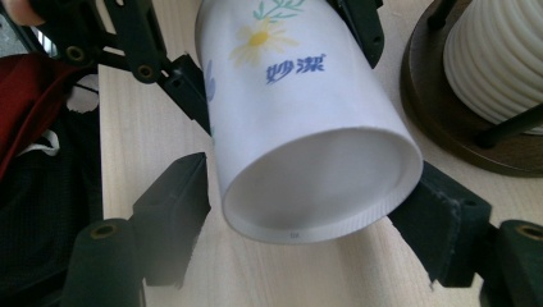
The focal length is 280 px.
**Question:** Can you tell how far the dark round holder at (436, 122) is from the camera? No need to be exact.
**Answer:** ~13 centimeters

**Question:** Can you tell how far the cup at (301, 127) is from the camera? No need to be exact.
**Answer:** ~5 centimeters

**Question:** Can you tell how far the spot at pixel (177, 256) is from the camera? No need to be exact.
**Answer:** ~8 centimeters

**Question:** Can you tell how far the spot at pixel (378, 223) is from the camera? No need to be exact.
**Answer:** ~14 centimeters

**Question:** Can you tell how far the spot at pixel (470, 233) is from the camera? No need to be exact.
**Answer:** ~7 centimeters

**Question:** Can you tell how far the spot at pixel (214, 192) is from the camera? No need to be exact.
**Answer:** ~16 centimeters

